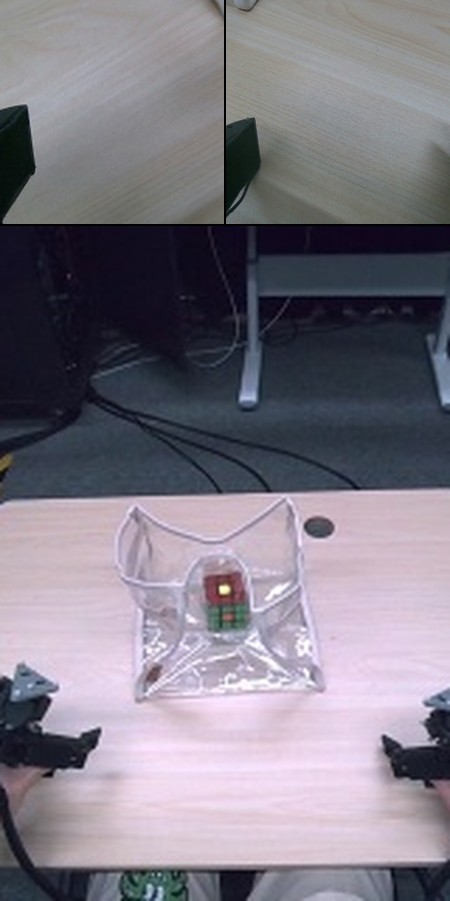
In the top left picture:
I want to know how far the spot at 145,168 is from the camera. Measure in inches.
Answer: 5.4 in
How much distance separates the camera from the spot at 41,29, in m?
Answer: 0.170 m
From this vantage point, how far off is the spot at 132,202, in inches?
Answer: 5.2 in
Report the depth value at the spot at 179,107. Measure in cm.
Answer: 14.5 cm
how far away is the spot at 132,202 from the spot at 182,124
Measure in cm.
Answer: 4.2 cm
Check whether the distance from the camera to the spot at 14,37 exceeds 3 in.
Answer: yes
